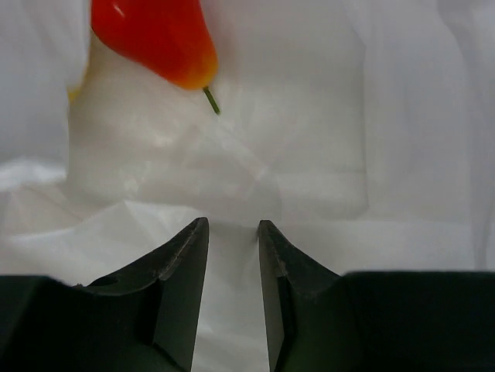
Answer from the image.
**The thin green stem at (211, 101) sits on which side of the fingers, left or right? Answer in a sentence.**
To bring the tool in line with the thin green stem at (211, 101), nudge it left.

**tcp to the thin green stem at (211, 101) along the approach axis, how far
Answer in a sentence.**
The fingertips would draw level with the thin green stem at (211, 101) after a forward move of 10.1 cm.

